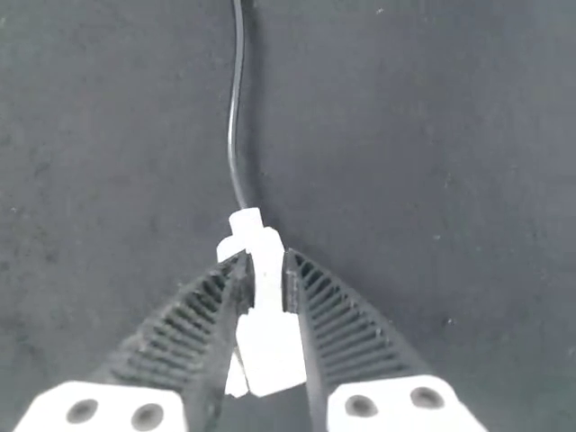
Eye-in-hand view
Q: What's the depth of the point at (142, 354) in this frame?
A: 8.7 cm.
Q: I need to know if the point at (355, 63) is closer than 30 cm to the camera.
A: Yes.
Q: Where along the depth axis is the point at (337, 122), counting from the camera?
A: 14.7 cm.
